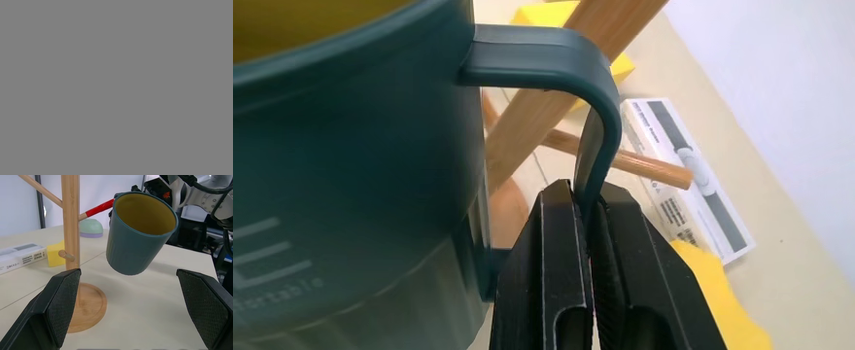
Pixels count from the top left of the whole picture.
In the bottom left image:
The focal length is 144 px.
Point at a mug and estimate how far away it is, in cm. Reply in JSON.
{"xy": [140, 235], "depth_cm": 15.9}
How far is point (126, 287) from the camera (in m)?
0.35
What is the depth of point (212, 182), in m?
0.26
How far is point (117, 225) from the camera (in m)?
0.17
